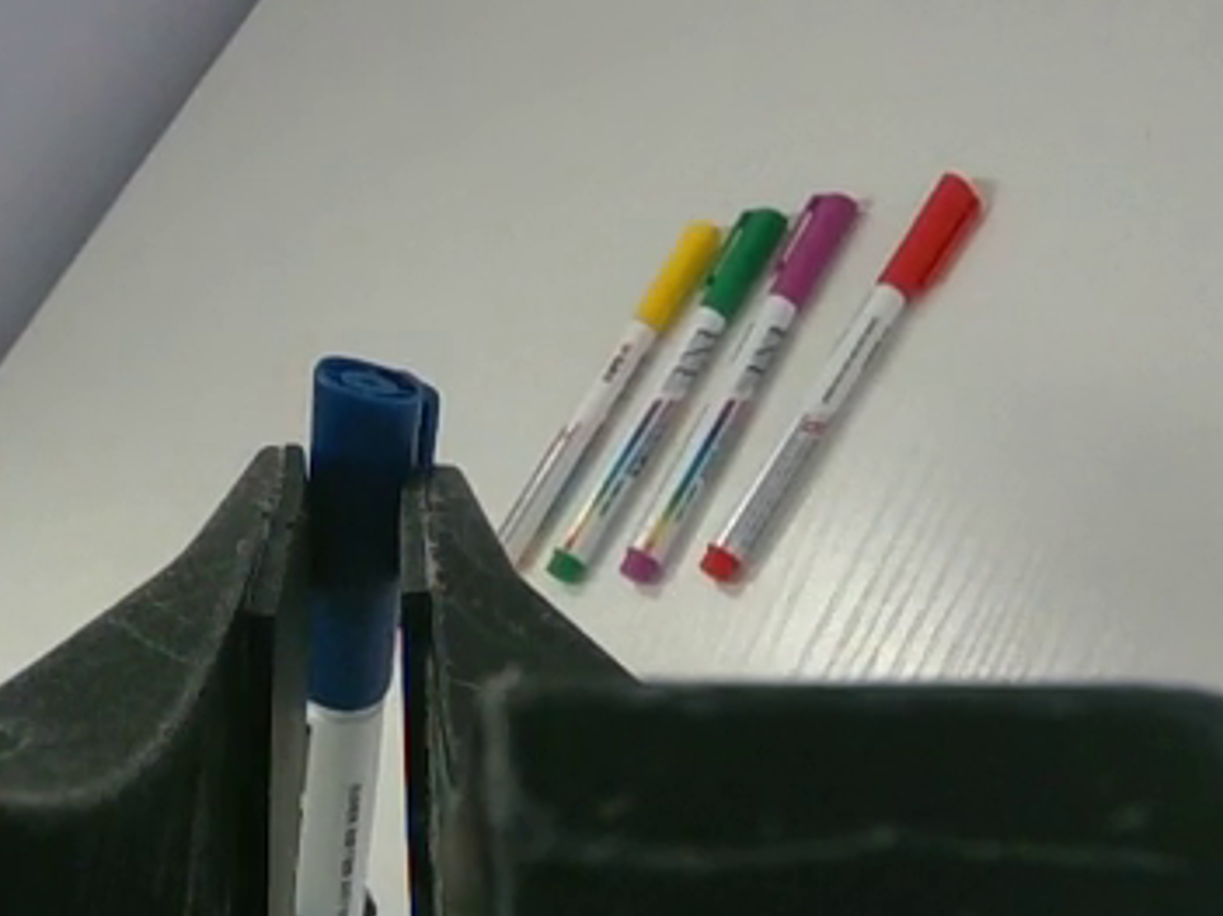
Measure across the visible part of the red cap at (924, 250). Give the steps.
True span ≈ 3.8 cm
Endpoints: (899, 290), (967, 184)
Span in pixels = √((967 − 899)² + (290 − 184)²) = 126 px
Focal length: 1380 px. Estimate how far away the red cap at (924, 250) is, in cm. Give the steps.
Distance from the camera = focal length × true span ÷ span in pixels = 1380 × 3.8 ÷ 126 = 41.6 cm
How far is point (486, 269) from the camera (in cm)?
53.9
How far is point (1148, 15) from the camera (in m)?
0.412
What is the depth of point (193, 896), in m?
0.073
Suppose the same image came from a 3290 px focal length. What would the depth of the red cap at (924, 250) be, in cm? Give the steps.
Distance from the camera = focal length × true span ÷ span in pixels = 3290 × 3.8 ÷ 126 = 99.2 cm
